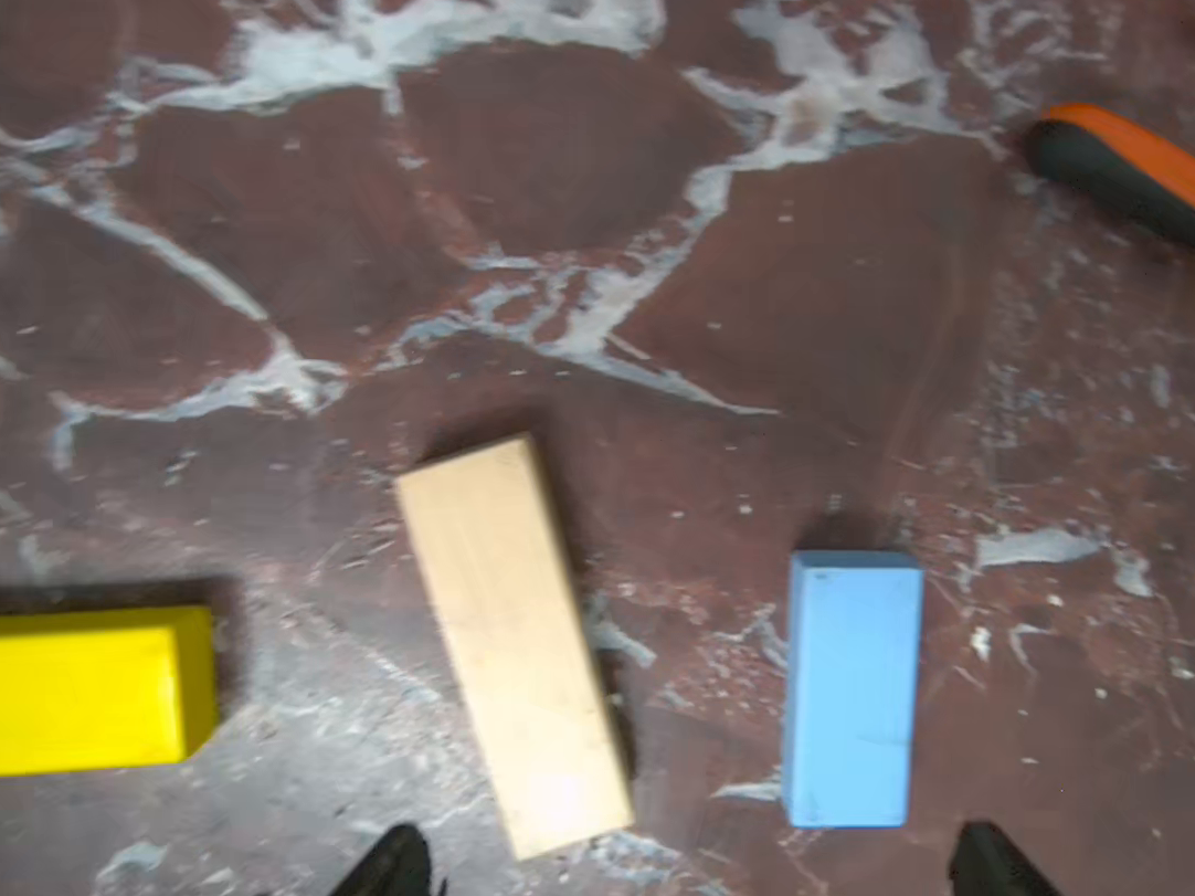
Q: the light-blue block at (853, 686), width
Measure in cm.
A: ~3.1 centimetres
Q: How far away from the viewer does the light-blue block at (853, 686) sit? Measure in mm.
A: ~178 millimetres
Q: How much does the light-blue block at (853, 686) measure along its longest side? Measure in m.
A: ~0.064 metres
